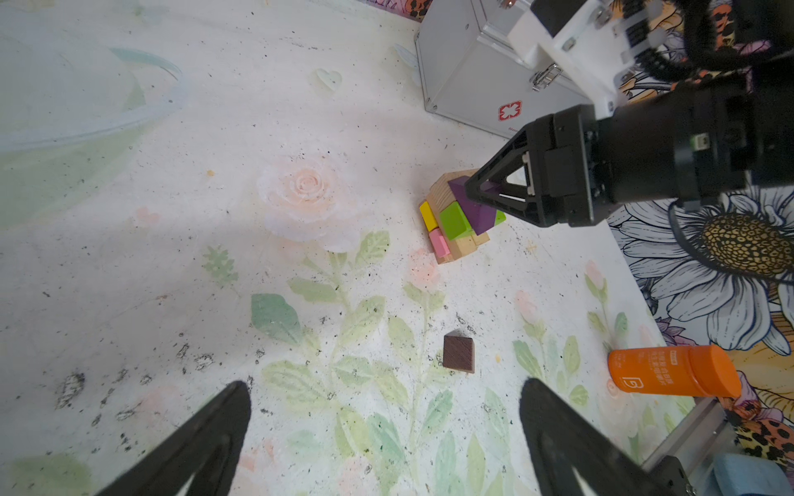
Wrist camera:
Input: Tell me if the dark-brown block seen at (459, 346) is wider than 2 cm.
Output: yes
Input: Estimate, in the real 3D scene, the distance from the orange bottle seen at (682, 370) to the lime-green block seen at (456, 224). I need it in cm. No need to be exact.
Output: about 32 cm
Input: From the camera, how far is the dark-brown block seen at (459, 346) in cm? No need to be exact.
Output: about 29 cm
